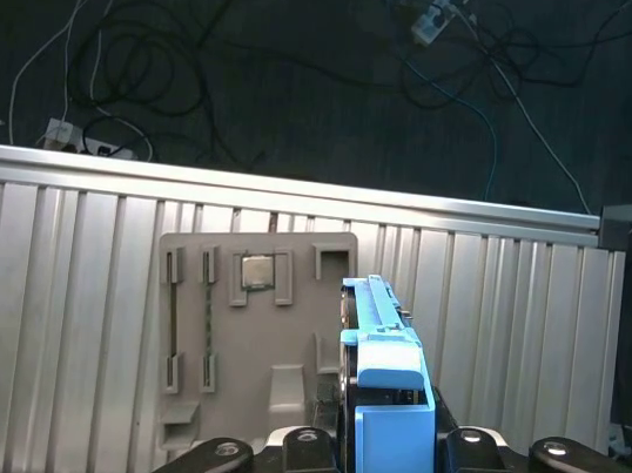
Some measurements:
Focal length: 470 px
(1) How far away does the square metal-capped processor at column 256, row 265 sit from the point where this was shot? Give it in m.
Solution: 0.484 meters
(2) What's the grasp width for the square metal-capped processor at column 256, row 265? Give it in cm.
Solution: 3.1 centimeters
